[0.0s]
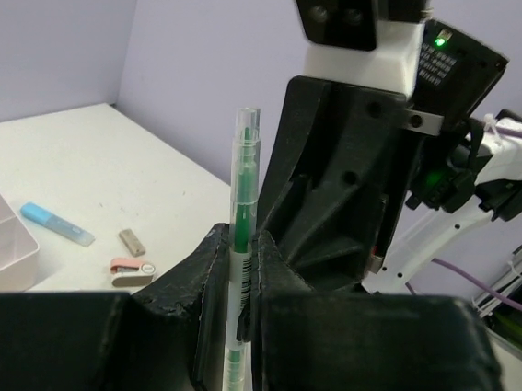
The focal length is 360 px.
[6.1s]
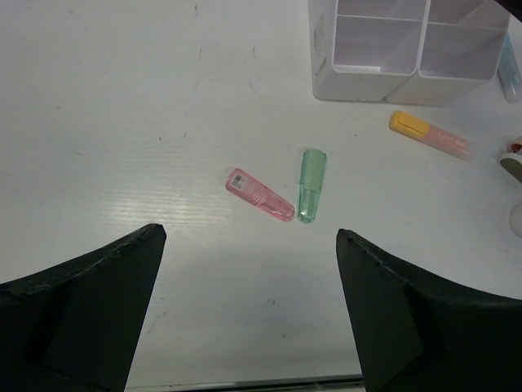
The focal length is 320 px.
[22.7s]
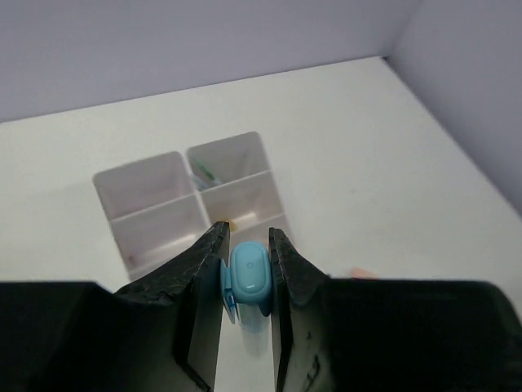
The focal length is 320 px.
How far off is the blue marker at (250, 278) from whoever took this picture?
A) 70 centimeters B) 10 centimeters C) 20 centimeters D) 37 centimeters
B
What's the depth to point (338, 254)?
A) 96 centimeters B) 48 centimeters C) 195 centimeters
B
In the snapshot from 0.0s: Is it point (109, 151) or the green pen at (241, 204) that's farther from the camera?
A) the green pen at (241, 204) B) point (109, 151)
B
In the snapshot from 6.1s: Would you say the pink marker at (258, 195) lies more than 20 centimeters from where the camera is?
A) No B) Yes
B
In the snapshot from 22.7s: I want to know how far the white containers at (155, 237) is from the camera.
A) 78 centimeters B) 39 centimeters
B
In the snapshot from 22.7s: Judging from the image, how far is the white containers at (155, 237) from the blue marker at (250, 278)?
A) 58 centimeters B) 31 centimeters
B
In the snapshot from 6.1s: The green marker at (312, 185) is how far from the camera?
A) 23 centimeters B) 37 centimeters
B
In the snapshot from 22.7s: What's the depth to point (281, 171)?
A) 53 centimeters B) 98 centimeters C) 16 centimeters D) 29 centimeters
A
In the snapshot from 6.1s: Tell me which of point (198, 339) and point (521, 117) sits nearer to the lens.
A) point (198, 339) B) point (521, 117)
A
